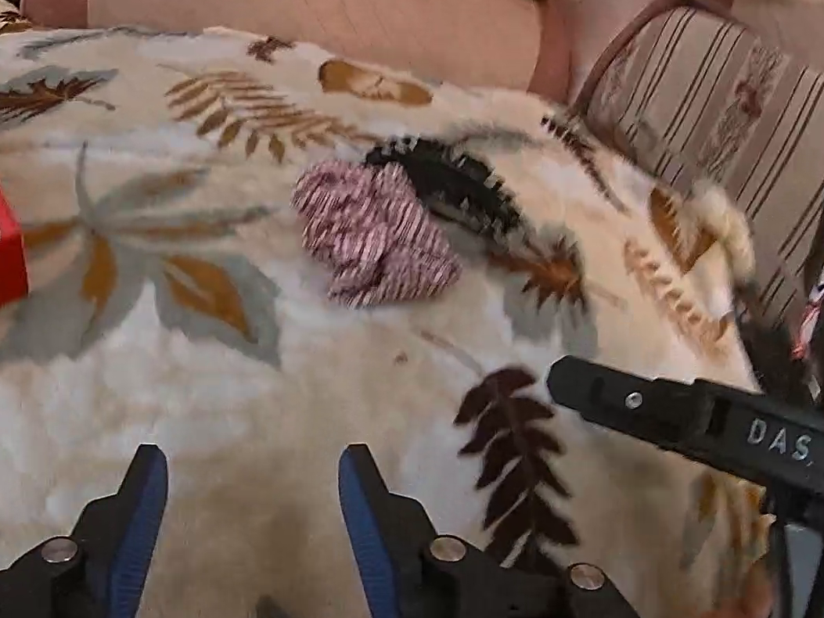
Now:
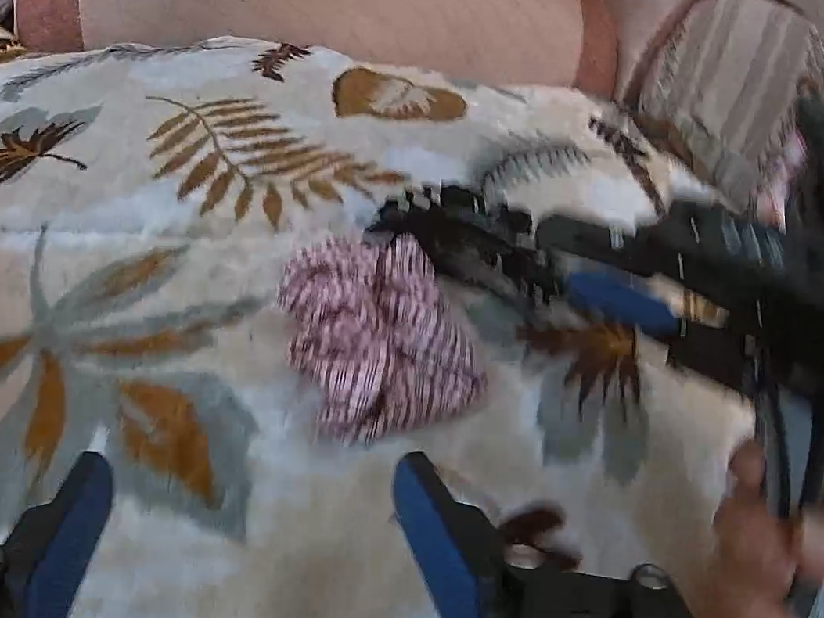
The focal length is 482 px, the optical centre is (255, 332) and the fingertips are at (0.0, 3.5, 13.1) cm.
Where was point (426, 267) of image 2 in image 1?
[408, 186]
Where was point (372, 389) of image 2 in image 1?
[375, 260]
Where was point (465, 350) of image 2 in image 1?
[443, 244]
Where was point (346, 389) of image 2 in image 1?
[355, 256]
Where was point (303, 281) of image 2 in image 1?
[314, 185]
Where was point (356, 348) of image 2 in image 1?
[361, 228]
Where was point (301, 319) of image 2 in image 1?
[313, 213]
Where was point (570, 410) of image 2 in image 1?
[530, 309]
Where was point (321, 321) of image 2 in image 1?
[332, 210]
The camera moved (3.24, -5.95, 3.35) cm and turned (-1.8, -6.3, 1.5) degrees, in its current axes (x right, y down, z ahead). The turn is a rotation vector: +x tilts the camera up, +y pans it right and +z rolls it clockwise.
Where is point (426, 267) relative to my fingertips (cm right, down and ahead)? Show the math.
In image 1: (408, 186)
Lens distortion: too large to triangulate
Estimated depth ≈ 19.2 cm
Right of the camera ≈ 7.2 cm
Down from the camera ≈ -2.8 cm
Offset = (right, down, depth) - fingertips = (7.2, -2.8, 19.2) - (0.0, 3.5, 13.1) = (7.2, -6.3, 6.1) cm
Would the fingertips close on that exact spot? no
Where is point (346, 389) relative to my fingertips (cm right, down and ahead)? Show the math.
In image 1: (355, 256)
Lens distortion: small
With the camera's turn undone = (355, 256) rotated by (1.8, 6.3, -1.5) degrees = (410, 234)
Disparity in y = 234 - 389 = -155 px
Pixels from centre = 234 - 332 = -98 px
Depth = (focal length · move down - pixels from centre · move ahead) / disparity = (482 · (-5.95) - (-98) · 3.35) / (-155) = (-2867.9 - (-328.3)) / (-155) = -2539.6 / (-155) = 16.4 cm
Right of the camera = (x - centre x) · depth / focal length = (346 - 255) · 16.4 / 482 = 3.1 cm
Down from the camera = (y - centre y) · depth / focal length = (389 - 332) · 16.4 / 482 = 1.9 cm
Offset = (right, down, depth) - fingertips = (3.1, 1.9, 16.4) - (0.0, 3.5, 13.1) = (3.1, -1.6, 3.3) cm
Would the fingertips close on that exact spot? no
